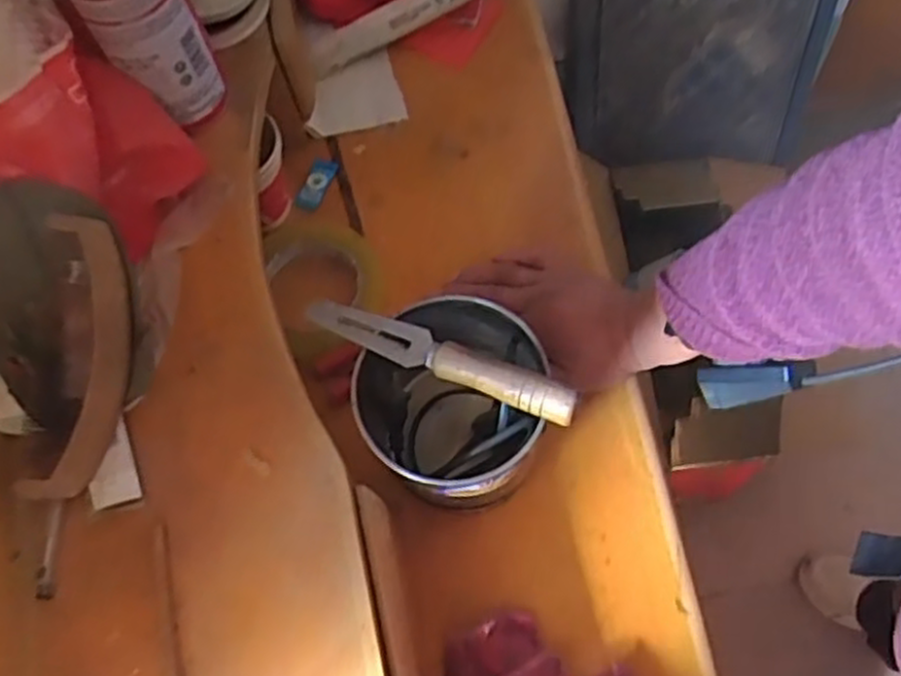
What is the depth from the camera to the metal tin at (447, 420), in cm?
49.4
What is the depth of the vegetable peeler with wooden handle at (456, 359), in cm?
43.3
